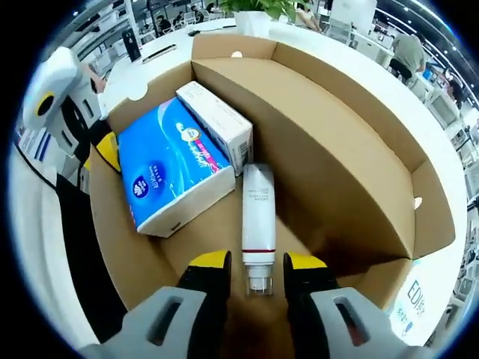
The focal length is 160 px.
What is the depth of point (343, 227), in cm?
10.3
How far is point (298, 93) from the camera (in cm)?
12.8
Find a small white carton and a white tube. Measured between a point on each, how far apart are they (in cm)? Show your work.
Small white carton: pixel (216, 120), depth ≈ 12.4 cm
White tube: pixel (257, 217), depth ≈ 12.5 cm
Gap across the image ≈ 8.8 cm
Depth gap = 12.5 − 12.4 = 0.1 cm
Straight-line distance = √(gap across the image² + depth gap²) = √(8.8² + 0.1²) = 8.8 cm
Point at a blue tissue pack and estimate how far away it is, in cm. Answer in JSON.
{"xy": [168, 168], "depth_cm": 11.1}
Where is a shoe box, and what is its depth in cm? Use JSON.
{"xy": [352, 142], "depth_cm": 9.9}
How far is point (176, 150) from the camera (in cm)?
11.8
